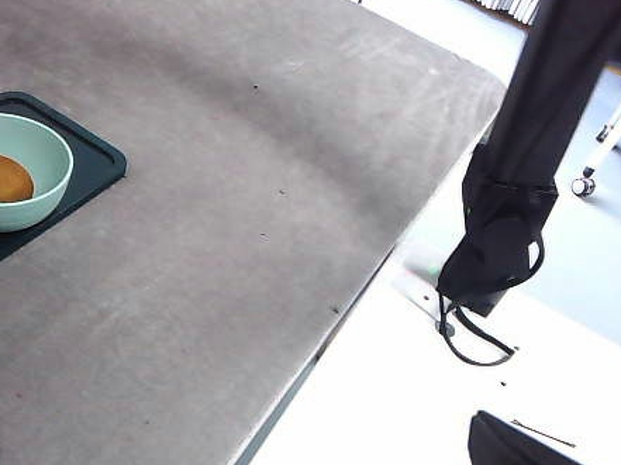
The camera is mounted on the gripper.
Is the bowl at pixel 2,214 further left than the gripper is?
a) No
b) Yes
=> b)
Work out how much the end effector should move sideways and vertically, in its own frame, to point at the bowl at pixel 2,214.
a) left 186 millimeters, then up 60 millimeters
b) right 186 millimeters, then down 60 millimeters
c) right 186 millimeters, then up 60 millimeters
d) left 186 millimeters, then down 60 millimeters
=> d)
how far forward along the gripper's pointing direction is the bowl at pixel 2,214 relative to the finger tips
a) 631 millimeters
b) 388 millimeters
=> b)
